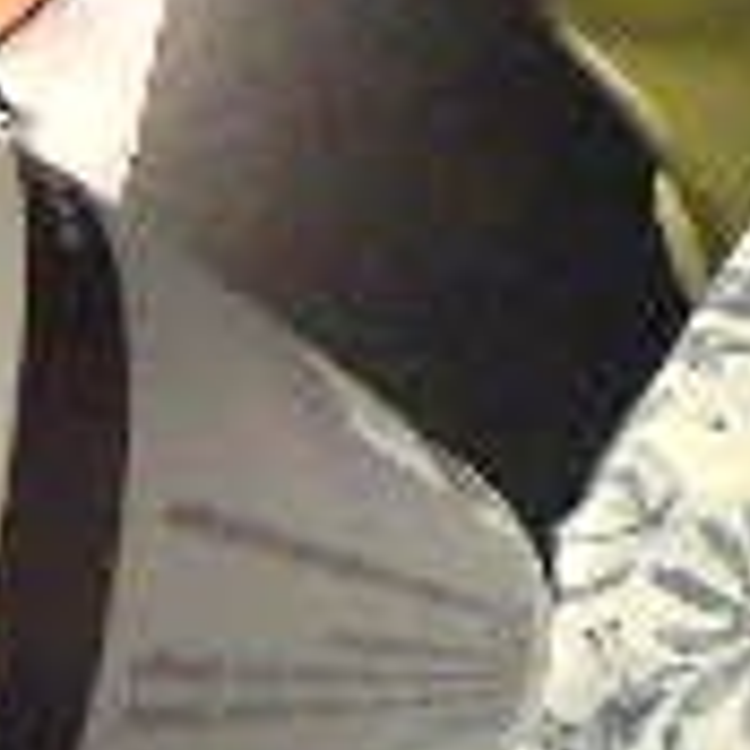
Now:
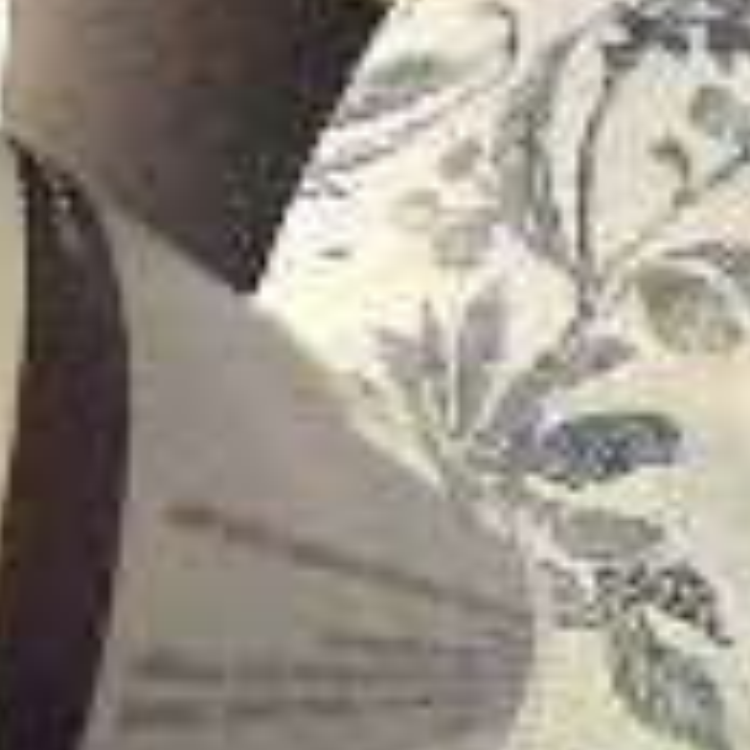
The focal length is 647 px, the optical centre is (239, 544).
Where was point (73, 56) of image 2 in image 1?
[235, 43]
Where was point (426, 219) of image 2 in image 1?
out of view
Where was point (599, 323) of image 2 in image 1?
out of view
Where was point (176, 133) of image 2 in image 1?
[343, 147]
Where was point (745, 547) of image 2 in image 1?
out of view
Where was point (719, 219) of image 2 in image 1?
out of view
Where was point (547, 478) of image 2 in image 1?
out of view
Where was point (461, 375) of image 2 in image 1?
out of view
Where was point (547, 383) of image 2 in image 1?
out of view
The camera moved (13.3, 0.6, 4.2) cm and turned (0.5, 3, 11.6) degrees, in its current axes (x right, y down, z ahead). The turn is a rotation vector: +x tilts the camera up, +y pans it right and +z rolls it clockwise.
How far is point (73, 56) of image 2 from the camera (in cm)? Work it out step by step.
Match in image 1: (235, 43)
Lens distortion: too large to triangulate
Depth by eye ≈ 185.4 cm
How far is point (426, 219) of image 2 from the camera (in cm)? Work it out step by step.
Match in image 1: out of view, so can't triangulate
Depth by eye ≈ 16.8 cm
